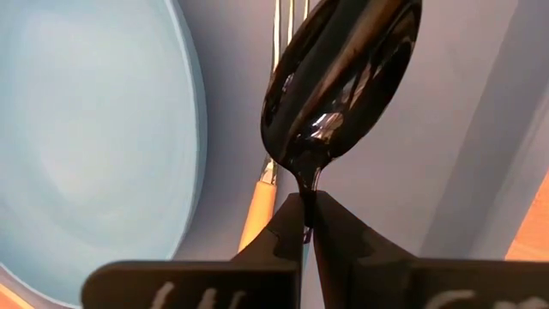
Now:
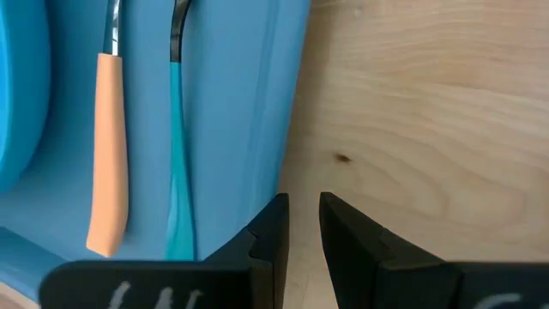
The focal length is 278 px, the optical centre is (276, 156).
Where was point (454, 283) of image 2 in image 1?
on the gripper
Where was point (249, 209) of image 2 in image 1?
out of view
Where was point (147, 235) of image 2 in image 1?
out of view
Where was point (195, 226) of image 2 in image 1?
out of view
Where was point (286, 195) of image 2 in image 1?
on the gripper
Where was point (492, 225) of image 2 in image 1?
out of view
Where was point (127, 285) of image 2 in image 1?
on the gripper
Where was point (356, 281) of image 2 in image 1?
on the gripper
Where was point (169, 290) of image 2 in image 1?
on the gripper
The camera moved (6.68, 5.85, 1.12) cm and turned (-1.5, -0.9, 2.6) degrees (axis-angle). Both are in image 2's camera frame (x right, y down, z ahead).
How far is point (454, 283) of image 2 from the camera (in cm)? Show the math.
In image 1: it moves with the camera, so can't triangulate
Estimated depth ≈ 3.6 cm
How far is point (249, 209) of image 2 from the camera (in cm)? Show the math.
In image 1: out of view, so can't triangulate
Estimated depth ≈ 13.1 cm
